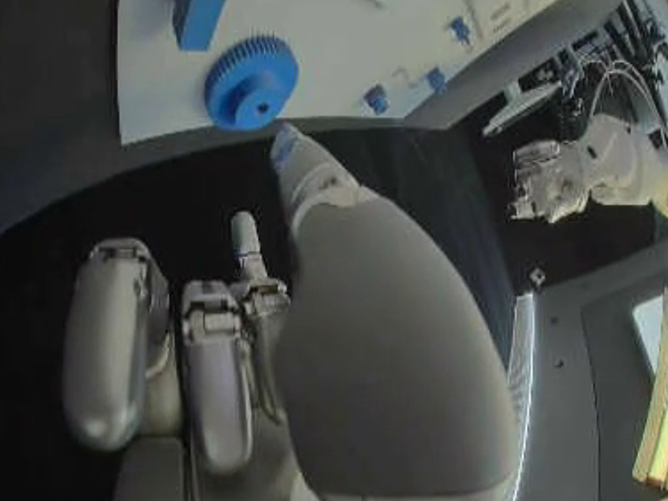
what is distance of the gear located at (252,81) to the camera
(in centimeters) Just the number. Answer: 11.9
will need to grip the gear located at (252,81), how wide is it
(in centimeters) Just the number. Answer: 5.7
